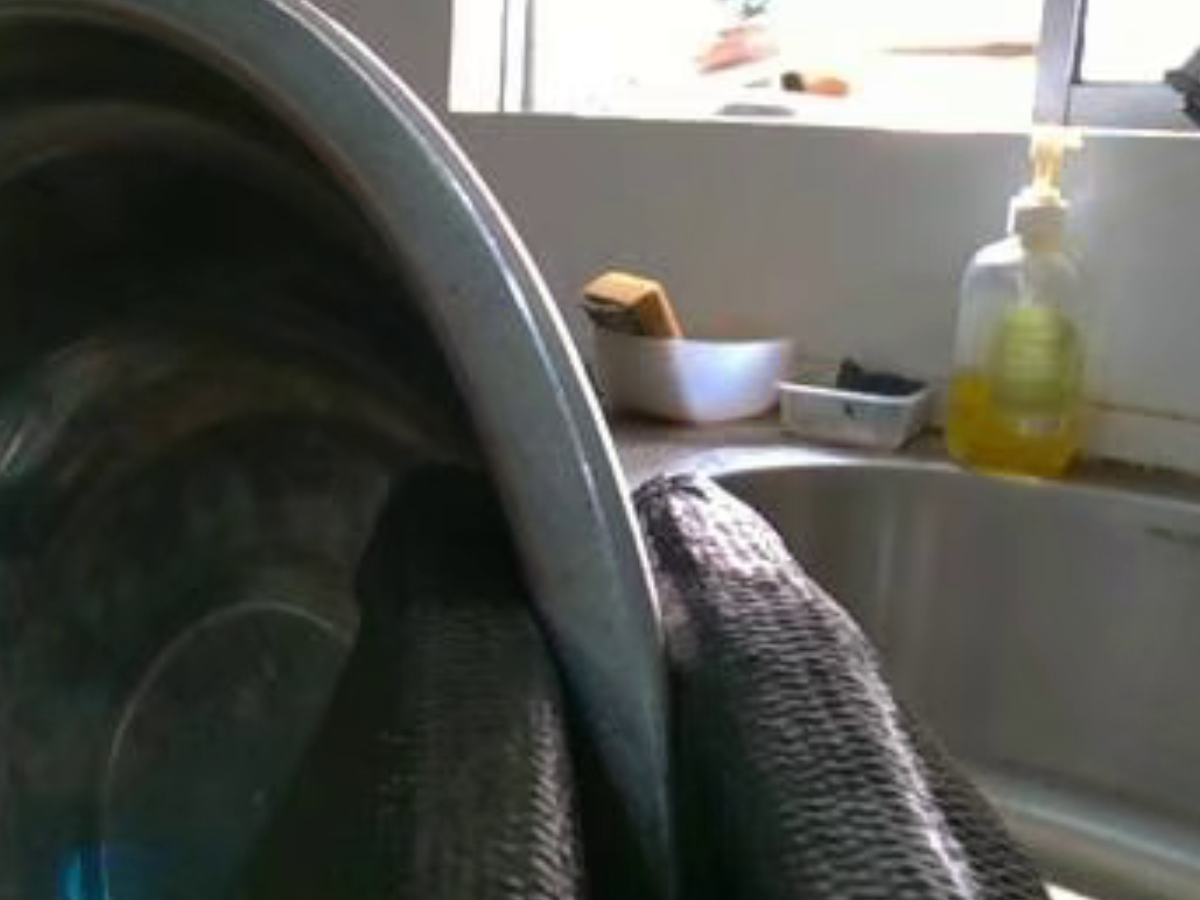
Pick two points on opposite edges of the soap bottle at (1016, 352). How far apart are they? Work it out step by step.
Real size ≈ 15.8 cm
Edges: (1012, 470), (1023, 190)
Apparent size = √((1023 - 1012)² + (470 - 190)²) = 280 px
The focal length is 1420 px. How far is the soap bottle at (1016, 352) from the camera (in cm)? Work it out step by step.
Depth = focal length × real size / apparent size = 1420 × 15.8 / 280 = 80.1 cm
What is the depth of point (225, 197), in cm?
13.7
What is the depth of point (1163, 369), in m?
0.811
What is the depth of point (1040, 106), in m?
0.923
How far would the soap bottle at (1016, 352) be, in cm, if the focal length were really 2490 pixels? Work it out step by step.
Depth = focal length × real size / apparent size = 2490 × 15.8 / 280 = 140.5 cm
